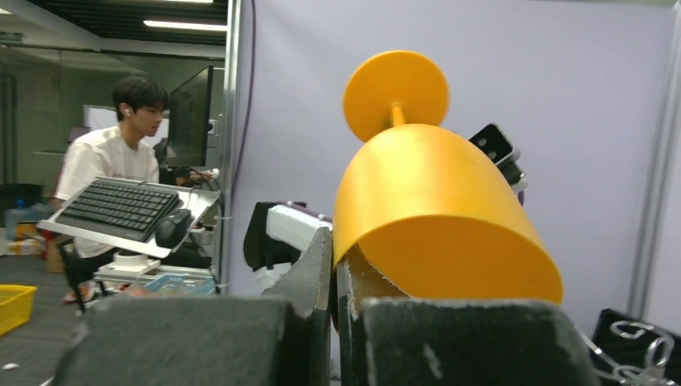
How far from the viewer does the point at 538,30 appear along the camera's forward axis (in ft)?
2.64

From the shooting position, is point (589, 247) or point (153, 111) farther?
point (153, 111)

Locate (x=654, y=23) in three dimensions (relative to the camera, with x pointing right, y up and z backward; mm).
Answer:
(721, 388, -788)

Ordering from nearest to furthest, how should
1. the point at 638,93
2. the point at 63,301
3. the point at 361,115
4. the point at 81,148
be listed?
1. the point at 361,115
2. the point at 638,93
3. the point at 81,148
4. the point at 63,301

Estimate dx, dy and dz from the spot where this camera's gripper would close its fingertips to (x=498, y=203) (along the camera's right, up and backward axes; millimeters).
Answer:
(52, 14, 39)

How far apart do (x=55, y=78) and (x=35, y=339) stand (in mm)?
3649

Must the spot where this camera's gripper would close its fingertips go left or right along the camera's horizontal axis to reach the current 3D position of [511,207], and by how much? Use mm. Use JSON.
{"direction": "right", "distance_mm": 58}

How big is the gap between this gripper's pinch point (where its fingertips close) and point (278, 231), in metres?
0.45

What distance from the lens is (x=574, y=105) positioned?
81.2 cm

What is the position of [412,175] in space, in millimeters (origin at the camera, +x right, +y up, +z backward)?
(25, 6, -117)

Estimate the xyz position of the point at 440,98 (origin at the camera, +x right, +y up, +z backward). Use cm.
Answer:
(6.9, 6.5, -23.4)

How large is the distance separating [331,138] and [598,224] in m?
0.68

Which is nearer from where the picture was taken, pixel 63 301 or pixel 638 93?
pixel 638 93

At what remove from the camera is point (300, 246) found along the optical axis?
54.7 cm

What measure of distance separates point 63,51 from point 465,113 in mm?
5412

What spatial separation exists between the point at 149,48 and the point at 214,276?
4486 millimetres

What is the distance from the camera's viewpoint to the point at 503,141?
0.35m

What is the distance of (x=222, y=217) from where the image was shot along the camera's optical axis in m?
0.86

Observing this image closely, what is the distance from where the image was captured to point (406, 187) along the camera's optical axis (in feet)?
0.37

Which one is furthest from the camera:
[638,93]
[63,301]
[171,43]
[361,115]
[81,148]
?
[171,43]

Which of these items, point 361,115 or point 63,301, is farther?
point 63,301

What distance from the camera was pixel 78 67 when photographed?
4362mm

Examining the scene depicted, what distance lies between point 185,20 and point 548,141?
4.12m

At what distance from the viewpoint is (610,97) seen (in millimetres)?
805

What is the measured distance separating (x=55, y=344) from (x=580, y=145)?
288.3 centimetres

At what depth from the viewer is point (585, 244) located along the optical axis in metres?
0.83

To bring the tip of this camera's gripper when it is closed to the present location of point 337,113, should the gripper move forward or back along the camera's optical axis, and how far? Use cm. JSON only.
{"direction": "forward", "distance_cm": 69.7}
